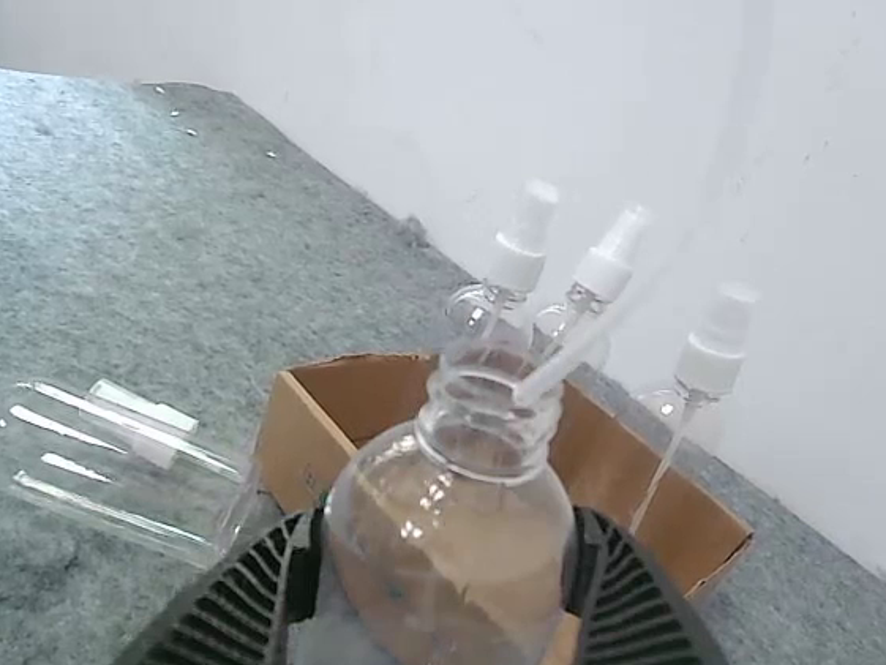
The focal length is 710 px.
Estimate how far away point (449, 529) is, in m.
0.116
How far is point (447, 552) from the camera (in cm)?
11.5
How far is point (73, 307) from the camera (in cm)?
35.6
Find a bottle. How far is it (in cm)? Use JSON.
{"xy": [112, 462], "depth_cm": 28.3}
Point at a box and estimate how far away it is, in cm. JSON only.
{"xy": [341, 395], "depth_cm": 31.5}
